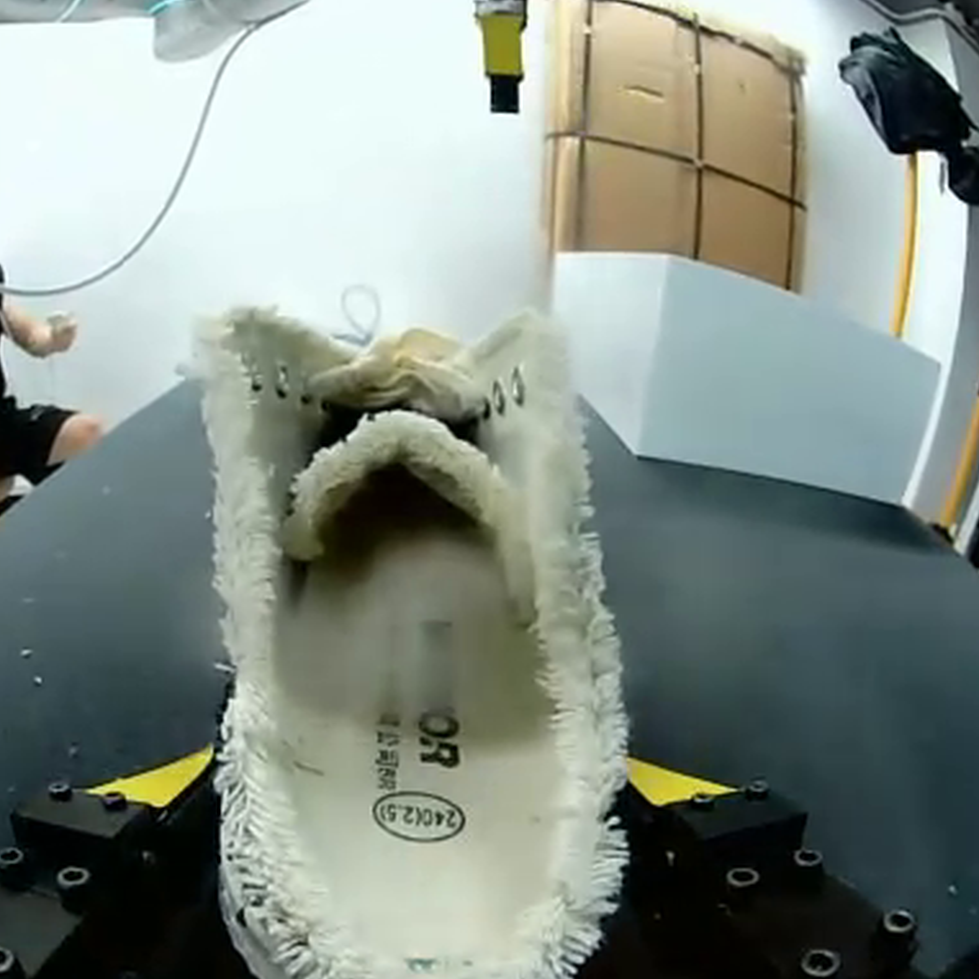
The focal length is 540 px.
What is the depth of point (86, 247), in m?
1.263
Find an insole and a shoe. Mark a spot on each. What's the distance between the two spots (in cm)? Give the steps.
Insole: pixel (414, 705), depth ≈ 12.1 cm
Shoe: pixel (425, 769), depth ≈ 10.5 cm
Offset in the image plane ≈ 1.0 cm
Depth offset = 12.1 - 10.5 = 1.6 cm
Straight-line distance = √(offset in the image plane² + depth offset²) = √(1.0² + 1.6²) = 1.9 cm
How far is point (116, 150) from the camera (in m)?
1.104
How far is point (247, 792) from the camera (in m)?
0.076
